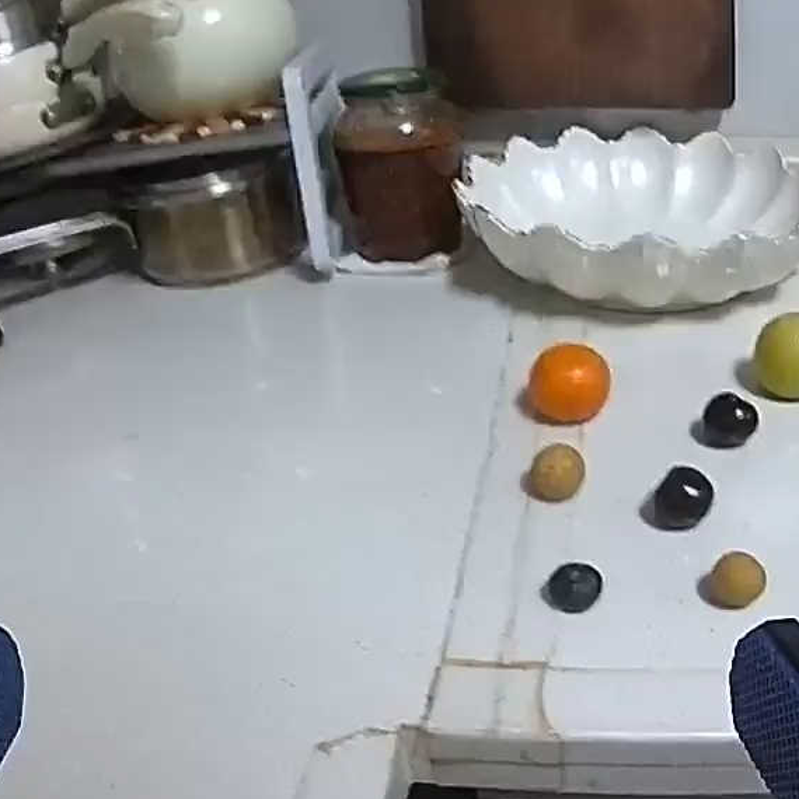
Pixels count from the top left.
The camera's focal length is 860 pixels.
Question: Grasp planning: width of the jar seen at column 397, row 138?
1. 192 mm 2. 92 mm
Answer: 2

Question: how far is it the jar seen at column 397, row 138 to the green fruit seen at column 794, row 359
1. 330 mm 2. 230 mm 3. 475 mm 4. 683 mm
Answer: 1

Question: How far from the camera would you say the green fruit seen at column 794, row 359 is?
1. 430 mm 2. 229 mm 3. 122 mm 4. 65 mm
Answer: 1

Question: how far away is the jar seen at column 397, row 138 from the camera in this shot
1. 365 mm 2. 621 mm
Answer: 2

